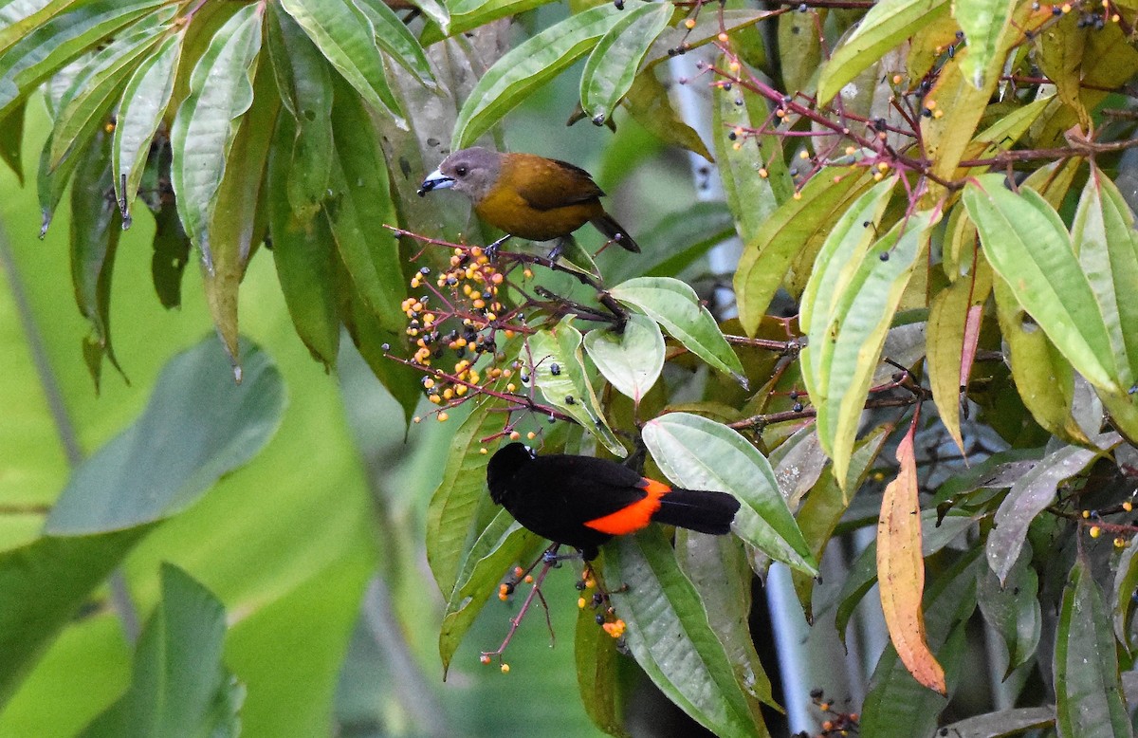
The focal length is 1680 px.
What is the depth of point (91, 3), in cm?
118.2
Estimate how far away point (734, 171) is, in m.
1.186
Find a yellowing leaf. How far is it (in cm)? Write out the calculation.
Position in the image: (905, 569)
Endpoints: (909, 426), (918, 681)
Span in the image = sqrt((918 - 909)^2 + (681 - 426)^2) = 255 px
Real span: about 14.7 cm
Distance = focal length * real span / span in the image = 1680 * 14.7 / 255 = 96.8 cm
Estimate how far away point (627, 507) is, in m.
1.072
